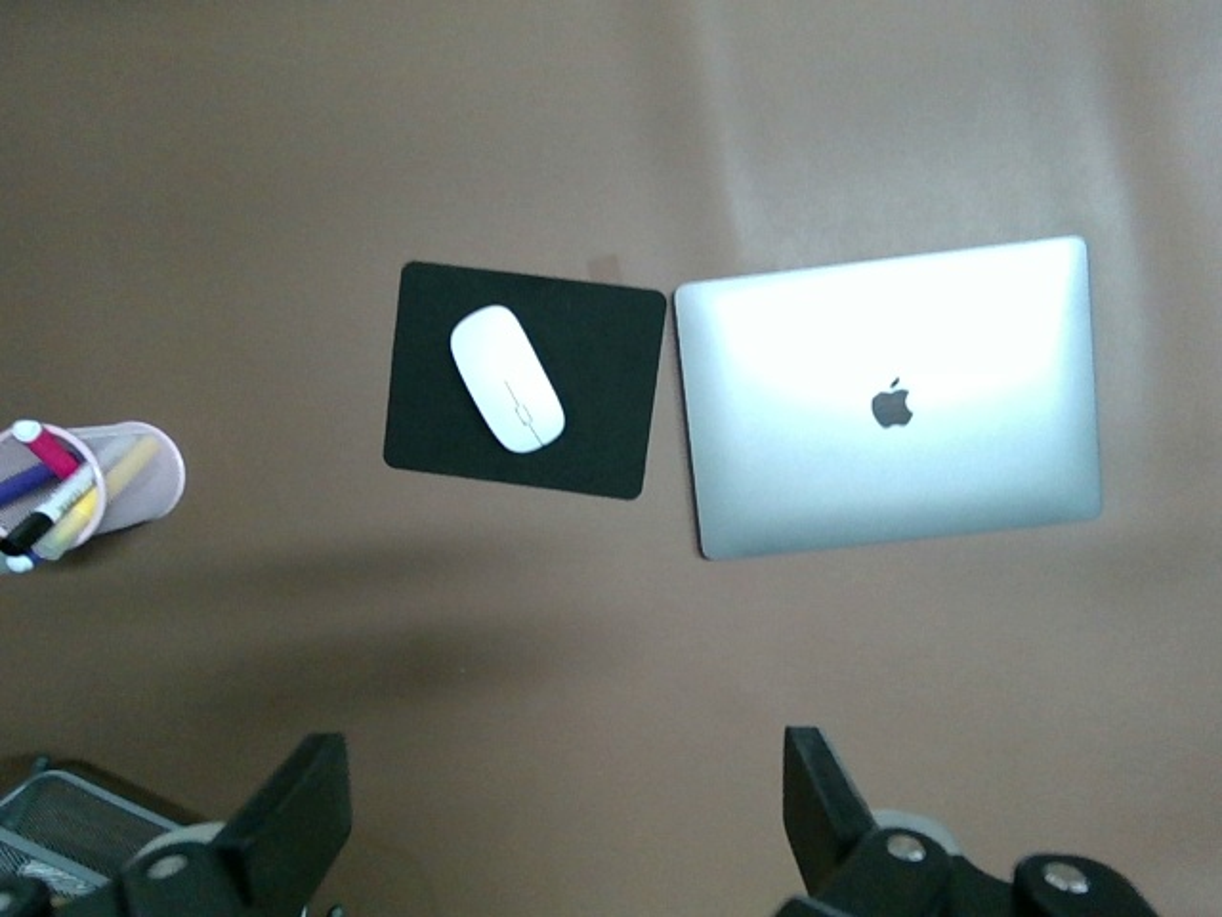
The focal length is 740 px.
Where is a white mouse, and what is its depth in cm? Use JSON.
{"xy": [499, 363], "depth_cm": 55.1}
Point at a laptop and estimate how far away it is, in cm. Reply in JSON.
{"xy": [892, 400], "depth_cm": 55.4}
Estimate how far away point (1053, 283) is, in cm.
54.0
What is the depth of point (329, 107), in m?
0.561
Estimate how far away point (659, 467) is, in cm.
57.4
